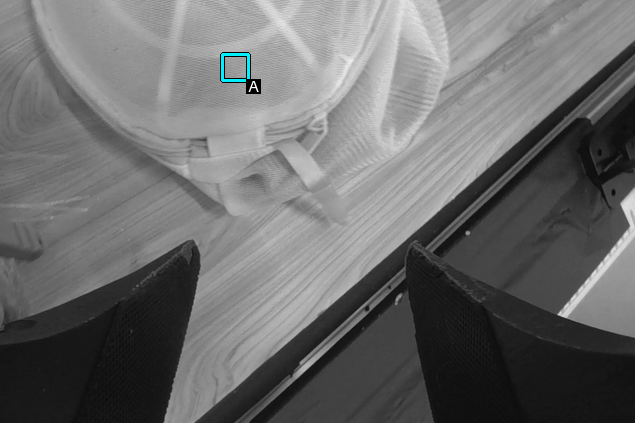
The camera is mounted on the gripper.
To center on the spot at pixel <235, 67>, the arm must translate left.
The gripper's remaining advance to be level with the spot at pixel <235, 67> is 6.2 centimeters.
